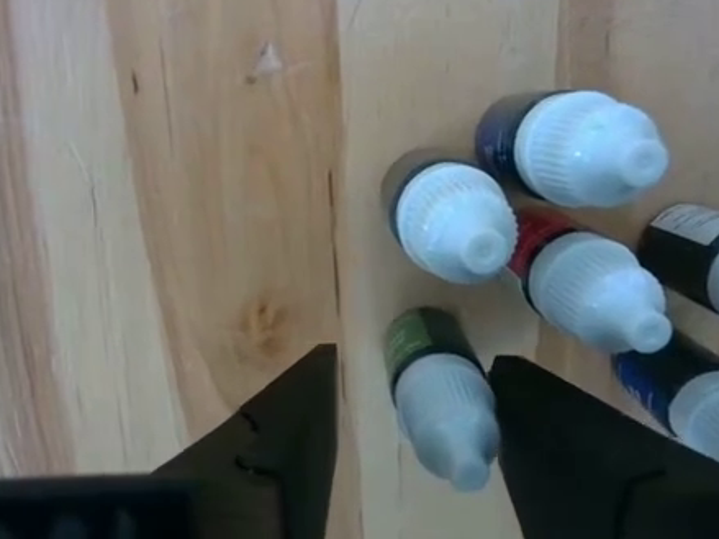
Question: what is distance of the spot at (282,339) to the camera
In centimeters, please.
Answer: 12.0 cm

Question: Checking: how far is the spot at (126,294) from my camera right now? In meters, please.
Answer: 0.115 m

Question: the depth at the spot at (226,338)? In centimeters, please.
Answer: 11.9 cm

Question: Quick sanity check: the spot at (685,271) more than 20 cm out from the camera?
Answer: no

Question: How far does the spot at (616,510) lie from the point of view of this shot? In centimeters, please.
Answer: 6.1 cm

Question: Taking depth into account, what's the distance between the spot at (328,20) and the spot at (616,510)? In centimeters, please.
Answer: 9.3 cm

